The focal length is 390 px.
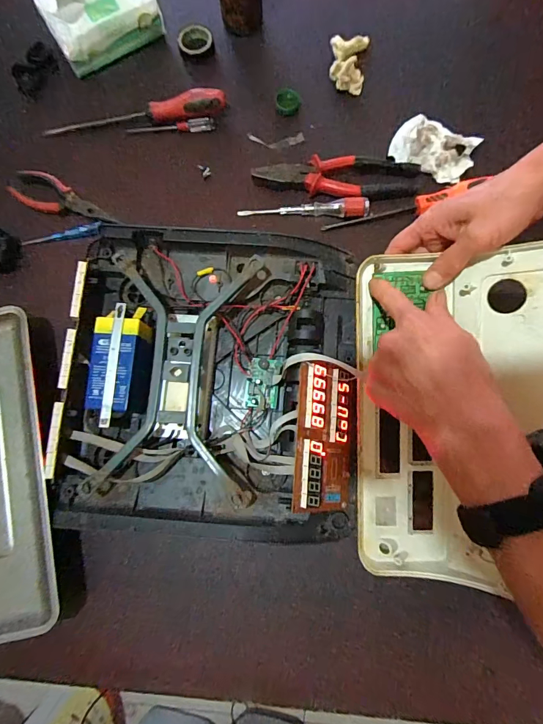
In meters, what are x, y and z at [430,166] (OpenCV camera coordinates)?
(0.204, -0.251, 0.497)

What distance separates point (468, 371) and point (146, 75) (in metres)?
0.614

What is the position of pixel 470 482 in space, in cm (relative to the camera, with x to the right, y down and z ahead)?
(13.2, 7.9, 25.5)

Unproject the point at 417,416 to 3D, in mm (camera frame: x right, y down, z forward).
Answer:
(112, 42, 294)

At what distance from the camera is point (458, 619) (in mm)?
431

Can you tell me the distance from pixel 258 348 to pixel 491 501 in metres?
0.283

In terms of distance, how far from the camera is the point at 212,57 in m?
0.569

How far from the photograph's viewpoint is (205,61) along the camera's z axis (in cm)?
57.1

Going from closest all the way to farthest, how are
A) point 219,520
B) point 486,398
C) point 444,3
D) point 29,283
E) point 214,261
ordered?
point 486,398, point 219,520, point 214,261, point 29,283, point 444,3

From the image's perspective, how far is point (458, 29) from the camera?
0.588m

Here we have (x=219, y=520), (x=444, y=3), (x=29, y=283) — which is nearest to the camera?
(x=219, y=520)

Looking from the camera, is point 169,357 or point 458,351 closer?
point 458,351

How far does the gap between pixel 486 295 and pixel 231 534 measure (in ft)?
1.115

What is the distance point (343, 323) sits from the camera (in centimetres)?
45.5

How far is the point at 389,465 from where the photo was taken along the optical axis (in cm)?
44.4

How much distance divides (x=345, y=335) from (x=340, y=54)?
1.276ft

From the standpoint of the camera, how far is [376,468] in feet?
1.358

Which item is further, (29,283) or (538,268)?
(29,283)

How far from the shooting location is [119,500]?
1.344ft

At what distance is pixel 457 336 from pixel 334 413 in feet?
0.493

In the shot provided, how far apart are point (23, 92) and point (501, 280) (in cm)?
66.9

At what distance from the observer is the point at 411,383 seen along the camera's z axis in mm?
298
